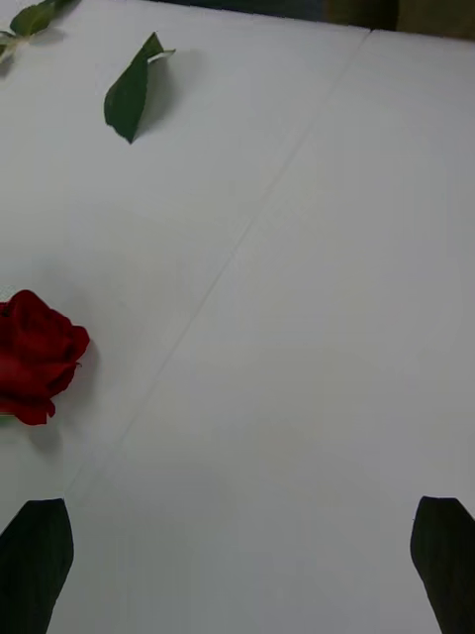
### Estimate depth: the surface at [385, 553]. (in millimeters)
207 mm or so.

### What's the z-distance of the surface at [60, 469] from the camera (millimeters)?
It's roughly 276 mm from the lens.

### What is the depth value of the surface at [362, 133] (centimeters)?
29.6 cm from the camera.

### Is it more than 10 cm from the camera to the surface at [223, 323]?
yep

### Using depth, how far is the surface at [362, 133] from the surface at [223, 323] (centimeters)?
It comes to 18.1 cm.

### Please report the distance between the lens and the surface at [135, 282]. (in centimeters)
I'd say 31.0 cm.

